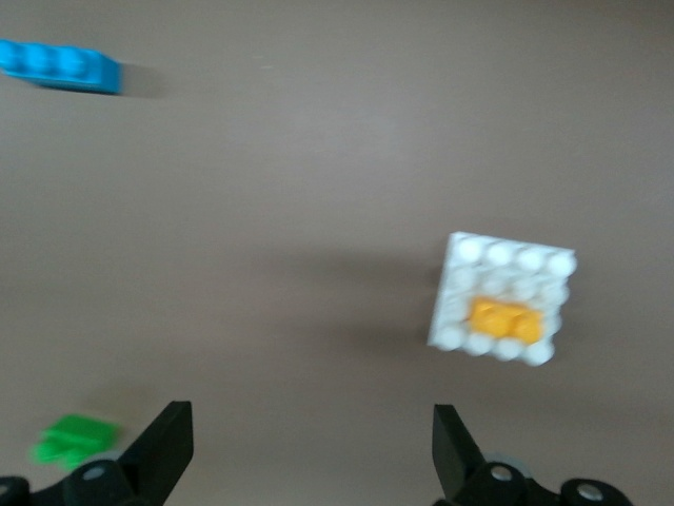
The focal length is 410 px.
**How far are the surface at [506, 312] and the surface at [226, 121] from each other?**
approx 35.5 centimetres

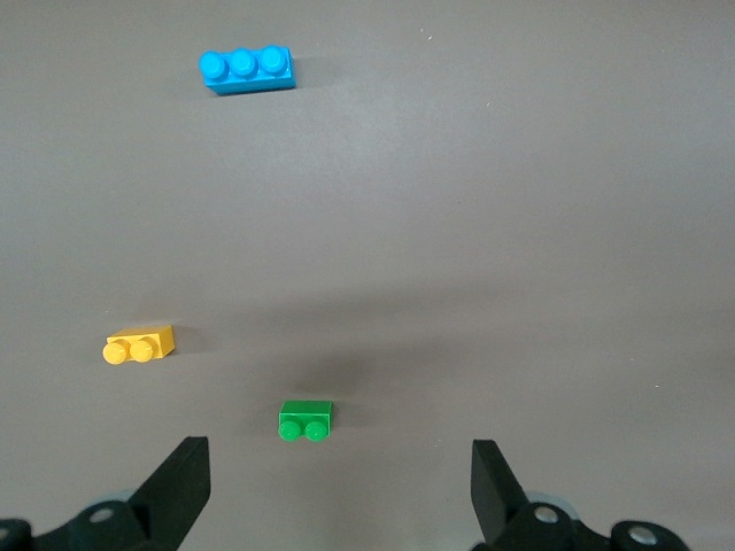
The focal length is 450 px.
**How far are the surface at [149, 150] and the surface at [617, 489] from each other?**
approx 76.1 centimetres

